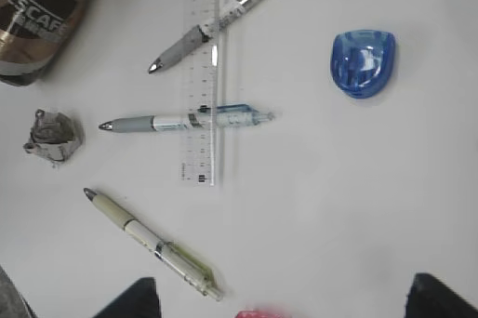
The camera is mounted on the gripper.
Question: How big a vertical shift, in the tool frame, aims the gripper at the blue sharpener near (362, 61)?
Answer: A correction of 3.1 centimetres up.

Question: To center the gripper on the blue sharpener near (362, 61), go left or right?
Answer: The answer is right.

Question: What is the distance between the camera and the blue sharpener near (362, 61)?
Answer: 27.6 centimetres.

